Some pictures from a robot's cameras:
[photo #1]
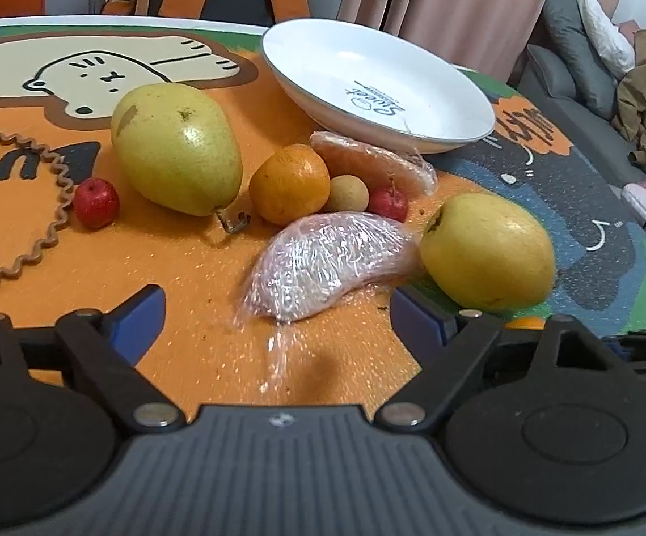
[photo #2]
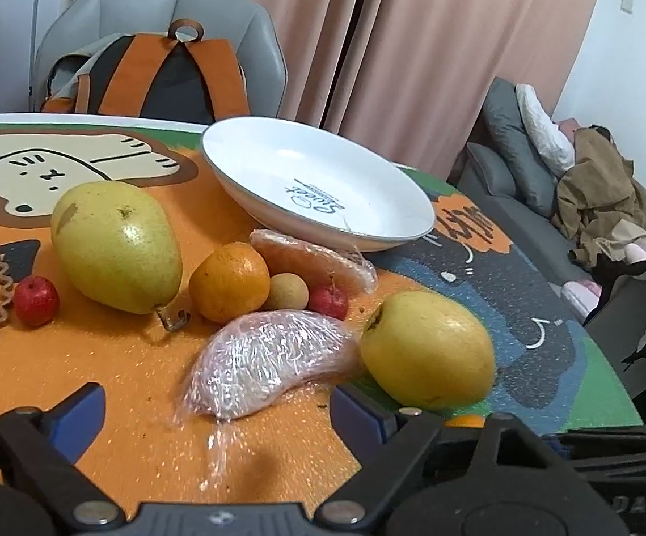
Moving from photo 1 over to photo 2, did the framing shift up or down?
Up

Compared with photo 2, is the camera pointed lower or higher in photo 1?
Lower

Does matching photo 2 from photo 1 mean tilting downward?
No

